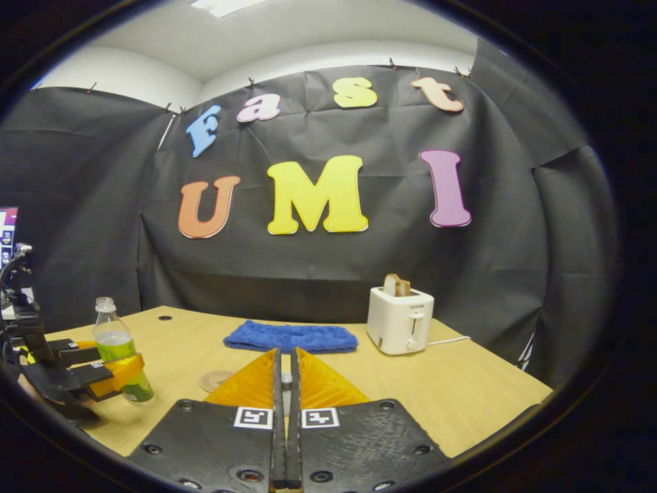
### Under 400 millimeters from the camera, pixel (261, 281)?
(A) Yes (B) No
(B) No

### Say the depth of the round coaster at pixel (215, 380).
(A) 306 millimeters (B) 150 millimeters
(A) 306 millimeters

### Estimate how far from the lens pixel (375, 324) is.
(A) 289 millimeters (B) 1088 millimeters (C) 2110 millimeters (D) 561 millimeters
(D) 561 millimeters

